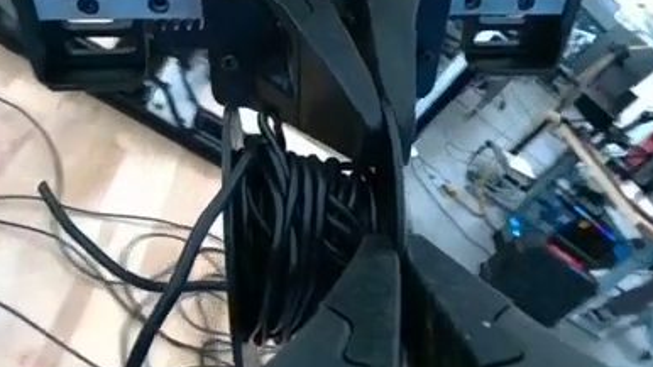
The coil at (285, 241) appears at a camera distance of 12.0cm.
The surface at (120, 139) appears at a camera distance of 57.4cm.
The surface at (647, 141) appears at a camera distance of 343.8cm.
